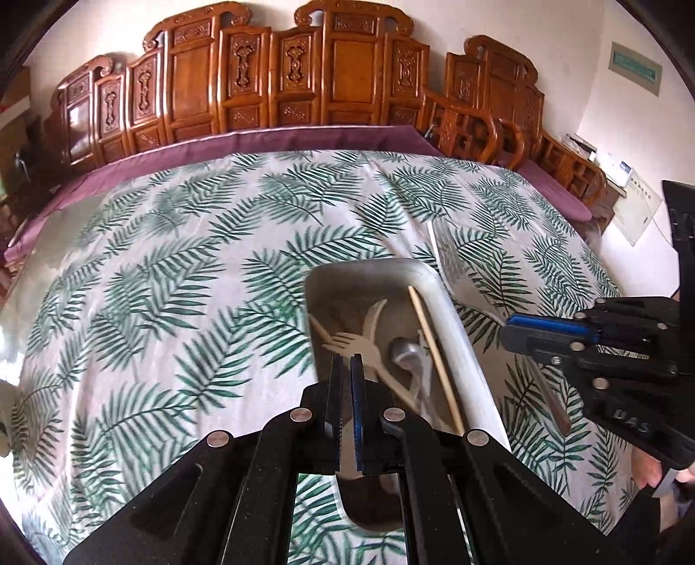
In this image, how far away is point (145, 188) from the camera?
397 mm

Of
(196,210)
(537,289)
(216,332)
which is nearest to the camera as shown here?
(216,332)

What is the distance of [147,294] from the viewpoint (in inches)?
9.83

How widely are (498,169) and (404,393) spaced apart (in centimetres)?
69.1

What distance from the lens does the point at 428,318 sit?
0.245 meters

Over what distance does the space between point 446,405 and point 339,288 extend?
0.469ft

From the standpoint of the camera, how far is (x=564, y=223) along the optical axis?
18.69 inches

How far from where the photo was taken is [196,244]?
1.002ft

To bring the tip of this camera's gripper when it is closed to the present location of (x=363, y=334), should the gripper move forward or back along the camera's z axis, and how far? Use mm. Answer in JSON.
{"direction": "forward", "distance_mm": 111}

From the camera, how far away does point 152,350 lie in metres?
0.211

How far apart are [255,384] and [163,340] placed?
0.111 meters

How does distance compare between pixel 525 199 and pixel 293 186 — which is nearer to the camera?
pixel 293 186

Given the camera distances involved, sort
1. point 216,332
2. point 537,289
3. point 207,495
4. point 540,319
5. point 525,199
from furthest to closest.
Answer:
1. point 525,199
2. point 537,289
3. point 216,332
4. point 540,319
5. point 207,495

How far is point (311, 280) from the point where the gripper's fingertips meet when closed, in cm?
10.7

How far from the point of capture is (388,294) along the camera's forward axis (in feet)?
0.873

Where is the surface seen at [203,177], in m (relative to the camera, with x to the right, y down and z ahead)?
(-0.273, -0.224, 0.417)

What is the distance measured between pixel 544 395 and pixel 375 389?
247 millimetres

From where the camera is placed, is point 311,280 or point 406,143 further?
point 406,143

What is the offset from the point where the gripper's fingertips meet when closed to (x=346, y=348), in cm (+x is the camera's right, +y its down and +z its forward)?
(0.0, 0.9, 9.0)

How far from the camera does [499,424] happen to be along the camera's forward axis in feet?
0.487

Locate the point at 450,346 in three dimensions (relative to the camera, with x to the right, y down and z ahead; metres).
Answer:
(0.088, 0.043, 0.214)

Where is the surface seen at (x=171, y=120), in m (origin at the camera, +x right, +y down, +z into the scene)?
(-0.767, -0.769, 0.788)

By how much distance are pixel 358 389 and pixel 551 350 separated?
0.332 feet

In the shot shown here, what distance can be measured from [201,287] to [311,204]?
0.646 ft

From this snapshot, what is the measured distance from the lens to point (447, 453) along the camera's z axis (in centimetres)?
6.7

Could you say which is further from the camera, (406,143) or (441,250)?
(406,143)

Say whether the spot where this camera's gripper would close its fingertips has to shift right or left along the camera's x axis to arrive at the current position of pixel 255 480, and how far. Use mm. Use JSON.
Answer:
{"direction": "left", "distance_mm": 22}
